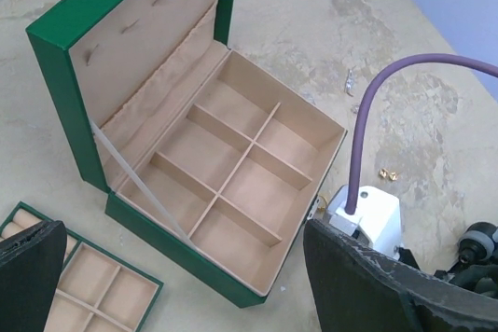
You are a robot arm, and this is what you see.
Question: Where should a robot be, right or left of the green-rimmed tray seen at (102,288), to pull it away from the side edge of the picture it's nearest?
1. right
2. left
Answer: 1

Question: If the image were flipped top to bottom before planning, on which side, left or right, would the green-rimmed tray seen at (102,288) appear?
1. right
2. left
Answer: 2

